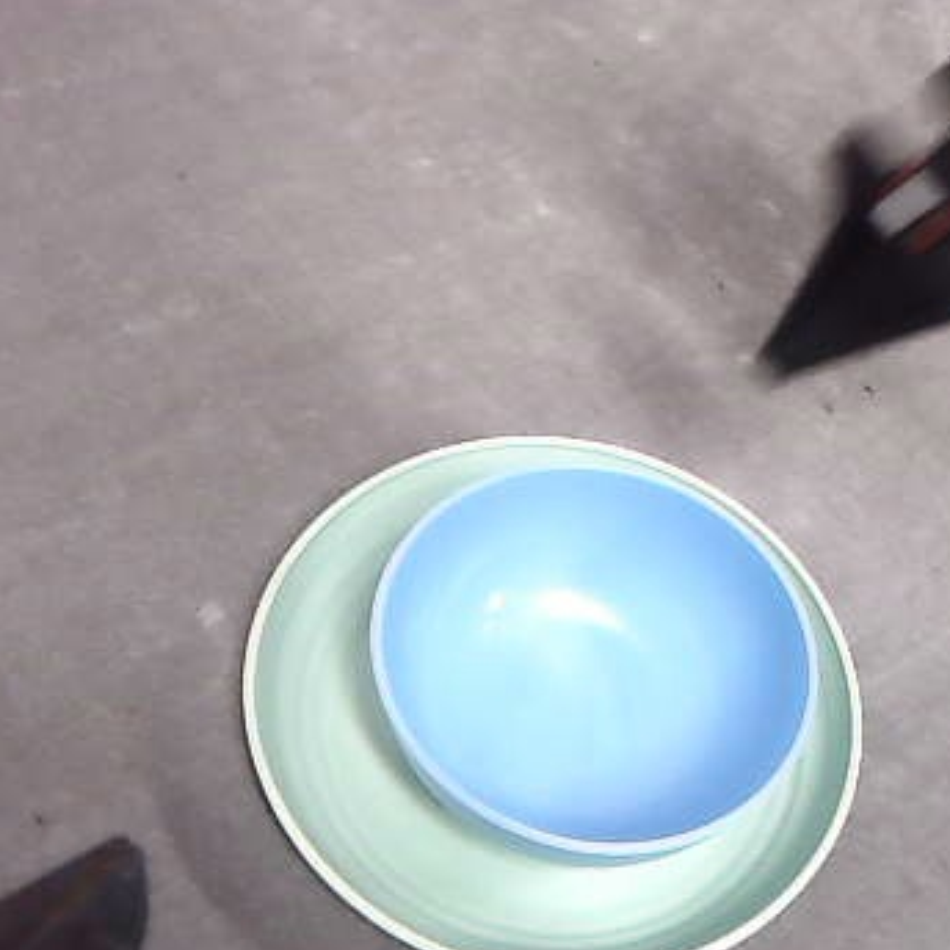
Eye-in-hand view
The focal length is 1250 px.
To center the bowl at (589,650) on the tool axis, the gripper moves 0.4 inches to the left and 4.3 inches down.
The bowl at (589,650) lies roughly 12.2 inches from the fingertips.
